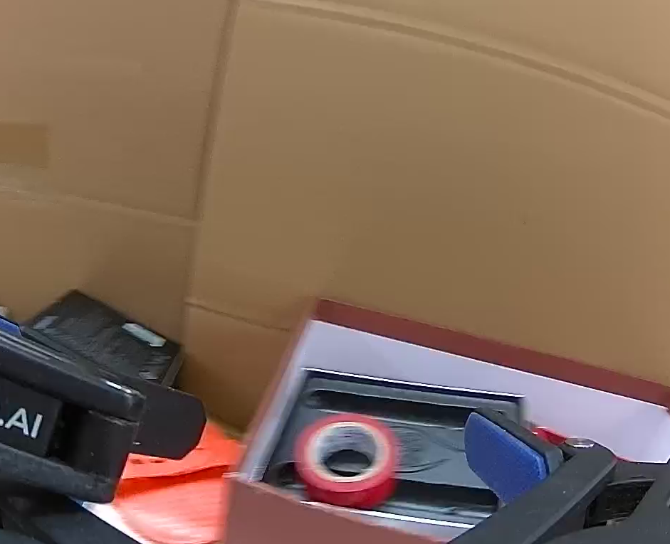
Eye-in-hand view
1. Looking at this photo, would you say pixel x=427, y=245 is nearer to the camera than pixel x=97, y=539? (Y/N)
N.
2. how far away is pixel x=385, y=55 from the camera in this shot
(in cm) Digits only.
32.9
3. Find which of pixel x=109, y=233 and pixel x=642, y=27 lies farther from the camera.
pixel x=109, y=233
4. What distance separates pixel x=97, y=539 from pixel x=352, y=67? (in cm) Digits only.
32.8
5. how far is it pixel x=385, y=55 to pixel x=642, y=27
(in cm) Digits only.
19.0
